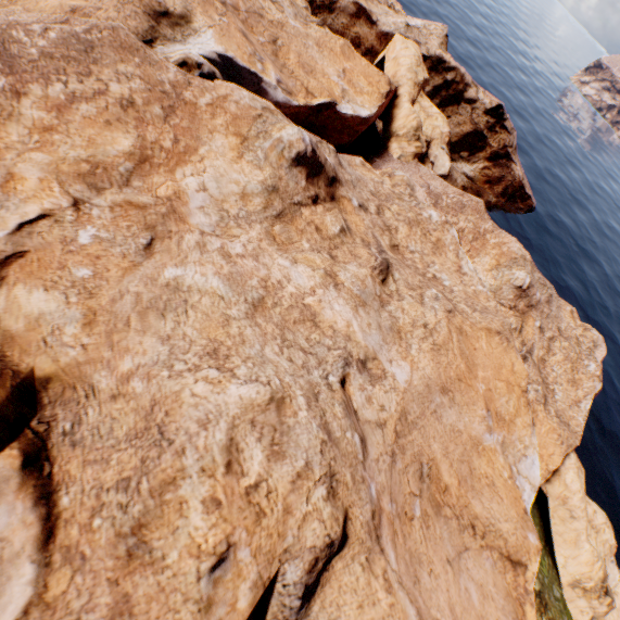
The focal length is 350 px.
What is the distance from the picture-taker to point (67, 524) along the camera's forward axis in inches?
399

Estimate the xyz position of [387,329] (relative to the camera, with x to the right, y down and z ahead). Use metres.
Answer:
(4.30, 1.06, 19.35)

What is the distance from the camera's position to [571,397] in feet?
111

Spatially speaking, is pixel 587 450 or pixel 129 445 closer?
pixel 129 445

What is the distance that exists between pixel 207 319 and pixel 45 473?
277 inches

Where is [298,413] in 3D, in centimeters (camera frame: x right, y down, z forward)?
(-44, 383, 1312)

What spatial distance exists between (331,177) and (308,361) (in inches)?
539

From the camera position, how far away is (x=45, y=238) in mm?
13560

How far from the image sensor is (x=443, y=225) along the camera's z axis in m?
28.2

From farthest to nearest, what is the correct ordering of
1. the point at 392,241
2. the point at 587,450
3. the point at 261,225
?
the point at 587,450 → the point at 392,241 → the point at 261,225

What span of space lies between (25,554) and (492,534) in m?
18.3

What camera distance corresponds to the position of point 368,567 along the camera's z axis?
12.9m

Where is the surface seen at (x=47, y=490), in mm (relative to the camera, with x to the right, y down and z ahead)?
(-7564, 5172, 10294)

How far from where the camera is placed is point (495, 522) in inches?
672

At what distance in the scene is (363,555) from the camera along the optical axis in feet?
42.5

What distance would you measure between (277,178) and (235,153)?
2.82 metres

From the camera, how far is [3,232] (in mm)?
12913

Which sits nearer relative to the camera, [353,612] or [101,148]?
[353,612]

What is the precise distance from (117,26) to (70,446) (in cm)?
2054

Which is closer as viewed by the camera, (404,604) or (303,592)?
(303,592)

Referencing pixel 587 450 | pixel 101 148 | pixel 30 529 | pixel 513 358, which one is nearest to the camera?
pixel 30 529

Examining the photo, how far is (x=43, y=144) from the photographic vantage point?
1454cm

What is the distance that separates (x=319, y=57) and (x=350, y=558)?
40.5 m
